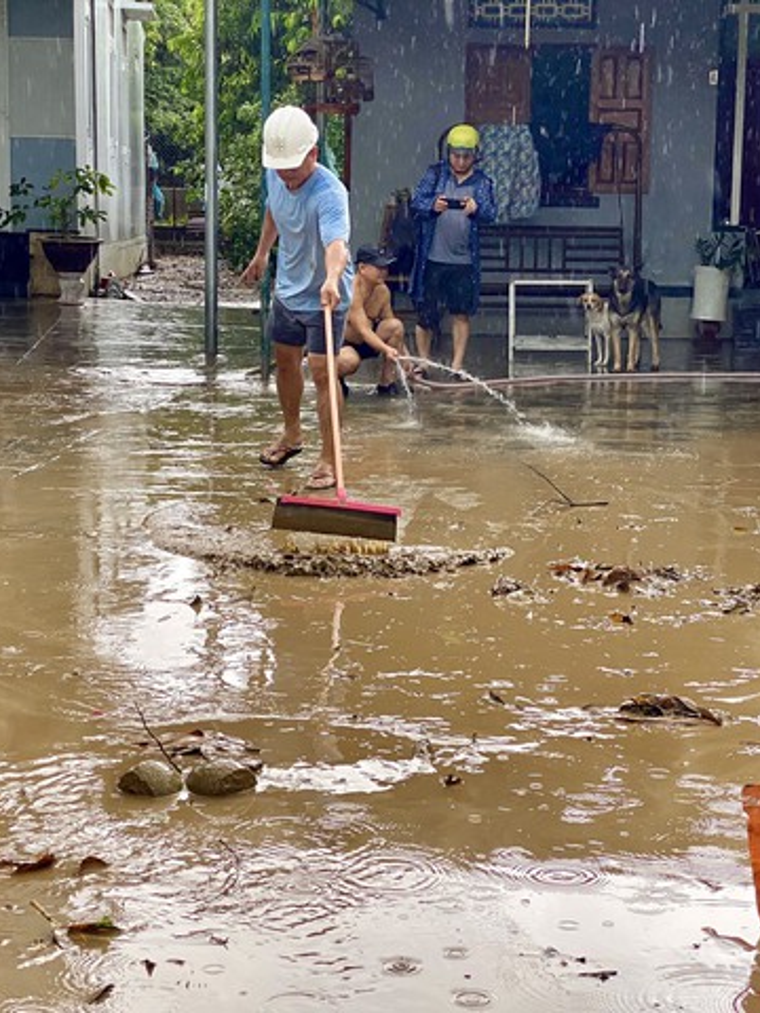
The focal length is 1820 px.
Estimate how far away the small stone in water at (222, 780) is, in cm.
485.5
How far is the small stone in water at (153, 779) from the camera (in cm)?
482.8
